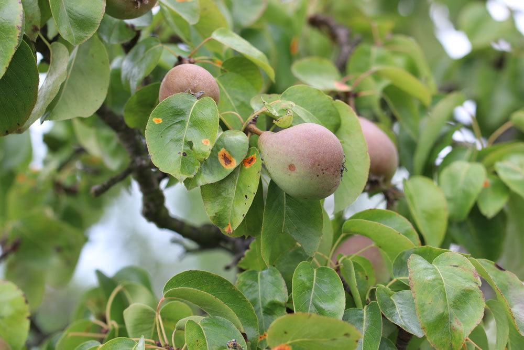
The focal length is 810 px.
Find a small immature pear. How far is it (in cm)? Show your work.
Position in the image: (303, 159)
Edges: (258, 138), (340, 178)
Apparent size = sqrt((340 - 258)**2 + (178 - 138)**2) = 91 px
Actual size ~ 5.5 cm
Distance = focal length * actual size / apparent size = 810 * 5.5 / 91 = 49.0 cm
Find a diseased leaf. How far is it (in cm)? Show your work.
Position in the image: (232, 193)
Edges: (215, 224), (258, 151)
Apparent size = sqrt((258 - 215)**2 + (224 - 151)**2) = 85 px
Actual size ~ 5.3 cm
Distance = focal length * actual size / apparent size = 810 * 5.3 / 85 = 50.5 cm
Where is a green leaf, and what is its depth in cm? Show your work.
Position in the image: (351, 158)
Edges: (350, 107), (351, 202)
Apparent size = sqrt((351 - 350)**2 + (202 - 107)**2) = 95 px
Actual size ~ 6.5 cm
Distance = focal length * actual size / apparent size = 810 * 6.5 / 95 = 55.4 cm
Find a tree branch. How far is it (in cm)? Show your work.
Position in the image: (153, 188)
Edges: (99, 108), (203, 247)
Apparent size = sqrt((203 - 99)**2 + (247 - 108)**2) = 174 px
Actual size ~ 13.8 cm
Distance = focal length * actual size / apparent size = 810 * 13.8 / 174 = 64.2 cm
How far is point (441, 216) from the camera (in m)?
0.645
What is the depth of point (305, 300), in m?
0.503
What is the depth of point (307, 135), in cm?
49.0
